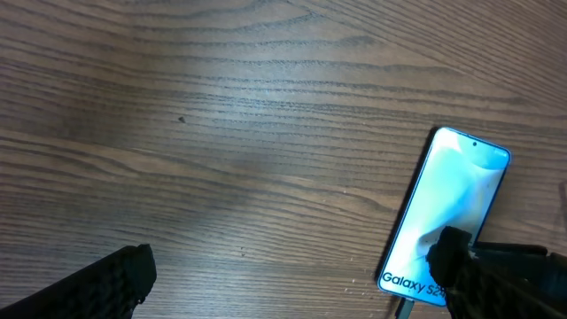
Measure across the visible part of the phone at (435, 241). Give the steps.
True span: about 15.9 cm
Edges: (413, 299), (475, 137)
Apparent span = sqrt((475 - 413)^2 + (299 - 137)^2) = 173 px
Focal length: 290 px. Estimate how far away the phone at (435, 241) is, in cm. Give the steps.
Depth = focal length * true span / apparent span = 290 * 15.9 / 173 = 26.7 cm
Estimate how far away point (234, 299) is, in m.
0.230
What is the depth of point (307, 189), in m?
0.229
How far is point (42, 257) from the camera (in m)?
0.183
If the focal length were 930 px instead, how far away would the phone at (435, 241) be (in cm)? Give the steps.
Depth = focal length * true span / apparent span = 930 * 15.9 / 173 = 85.5 cm
